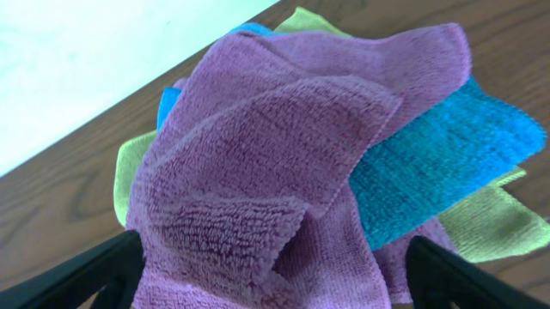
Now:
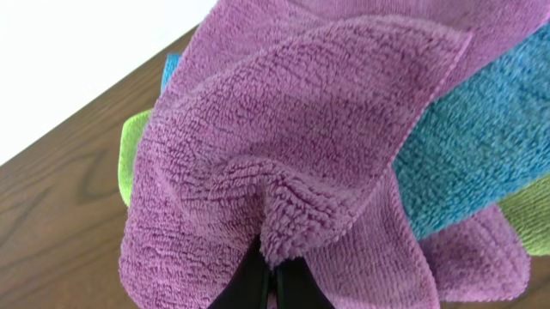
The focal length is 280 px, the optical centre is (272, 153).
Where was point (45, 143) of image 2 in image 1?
[37, 163]
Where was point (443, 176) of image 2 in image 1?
[391, 198]
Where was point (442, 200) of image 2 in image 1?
[390, 217]
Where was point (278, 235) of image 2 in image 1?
moved
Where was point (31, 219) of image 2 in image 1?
[18, 238]
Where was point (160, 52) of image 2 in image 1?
[153, 81]
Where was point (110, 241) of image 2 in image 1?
hidden
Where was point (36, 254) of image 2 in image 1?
[22, 273]
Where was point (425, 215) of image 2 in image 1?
[378, 229]
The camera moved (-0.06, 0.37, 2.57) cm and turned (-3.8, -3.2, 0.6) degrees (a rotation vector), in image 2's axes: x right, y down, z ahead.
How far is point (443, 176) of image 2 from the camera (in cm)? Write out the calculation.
Match in image 1: (391, 198)
Lens distortion: small
Without the rotation = (391, 198) rotated by (3.8, 3.2, -0.6) degrees = (409, 179)
Disparity in x = 409 - 443 = -34 px
Pixels from centre = 409 - 272 = 137 px
Depth = (focal length * move right - pixels from centre * move ahead) / disparity = (280 * (-0.06) - 137 * 2.57) / (-34) = (-16.8 - 352.09) / (-34) = -368.89 / (-34) = 10.8 cm
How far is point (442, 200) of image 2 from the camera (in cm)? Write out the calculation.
Match in image 1: (390, 217)
Lens distortion: small
Without the rotation = (390, 217) rotated by (3.8, 3.2, -0.6) degrees = (408, 198)
Disparity in x = 408 - 442 = -34 px
Pixels from centre = 408 - 272 = 136 px
Depth = (focal length * move right - pixels from centre * move ahead) / disparity = (280 * (-0.06) - 136 * 2.57) / (-34) = (-16.8 - 349.52) / (-34) = -366.32 / (-34) = 10.8 cm
